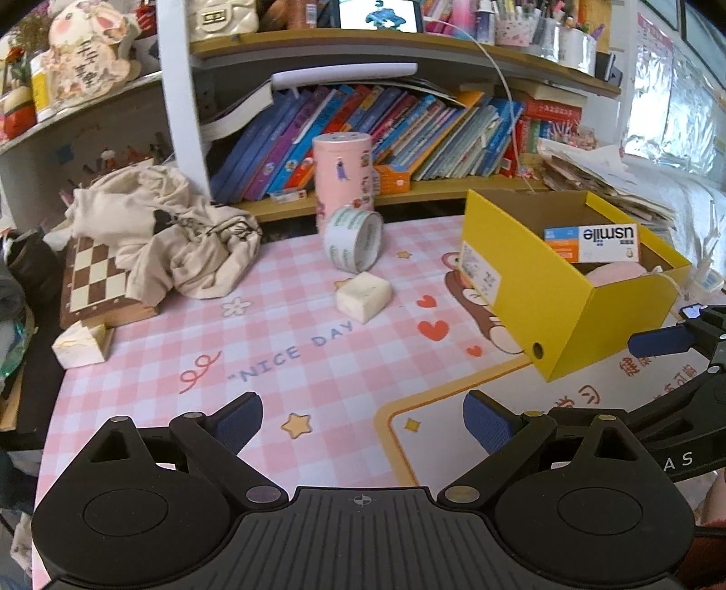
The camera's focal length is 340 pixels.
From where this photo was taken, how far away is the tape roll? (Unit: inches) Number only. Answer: 15.4
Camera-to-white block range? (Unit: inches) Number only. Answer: 14.4
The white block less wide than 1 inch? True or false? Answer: False.
